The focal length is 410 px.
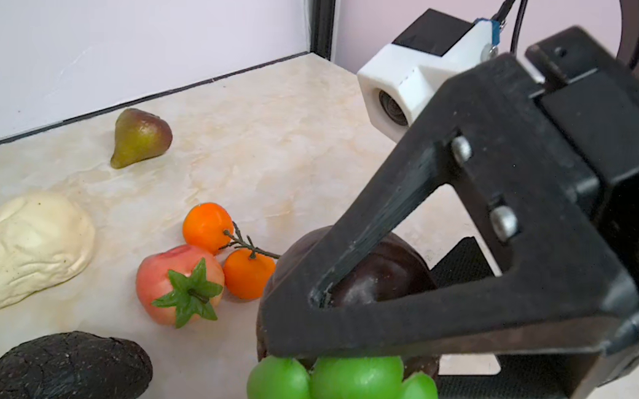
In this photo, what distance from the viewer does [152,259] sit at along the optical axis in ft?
1.032

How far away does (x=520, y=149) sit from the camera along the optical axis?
0.278 feet

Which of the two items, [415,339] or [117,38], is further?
[117,38]

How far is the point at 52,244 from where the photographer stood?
322 mm

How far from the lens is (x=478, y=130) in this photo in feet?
0.305

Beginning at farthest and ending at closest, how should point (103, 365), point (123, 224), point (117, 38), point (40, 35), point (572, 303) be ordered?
point (117, 38) → point (40, 35) → point (123, 224) → point (103, 365) → point (572, 303)

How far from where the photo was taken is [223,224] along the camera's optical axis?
37.1 cm

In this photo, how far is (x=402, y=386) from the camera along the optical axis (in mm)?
103

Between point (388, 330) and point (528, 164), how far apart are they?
4.5cm

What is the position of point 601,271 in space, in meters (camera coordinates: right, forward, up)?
(0.050, 0.066, -0.012)

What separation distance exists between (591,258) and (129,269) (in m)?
0.367

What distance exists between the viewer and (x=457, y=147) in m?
0.094

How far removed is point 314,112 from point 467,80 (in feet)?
1.678

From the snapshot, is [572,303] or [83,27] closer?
[572,303]

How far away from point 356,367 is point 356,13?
0.740m

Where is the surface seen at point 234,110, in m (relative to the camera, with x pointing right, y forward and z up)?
(-0.109, 0.585, 0.109)

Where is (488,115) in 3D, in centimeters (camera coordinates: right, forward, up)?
(3.9, 9.3, 1.8)

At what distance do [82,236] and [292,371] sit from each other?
301 mm

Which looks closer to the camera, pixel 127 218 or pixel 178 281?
pixel 178 281

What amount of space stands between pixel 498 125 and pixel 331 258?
5.0 cm

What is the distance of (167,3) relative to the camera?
1.999ft

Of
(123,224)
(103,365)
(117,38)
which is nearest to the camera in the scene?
(103,365)

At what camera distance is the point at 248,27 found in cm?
71.0
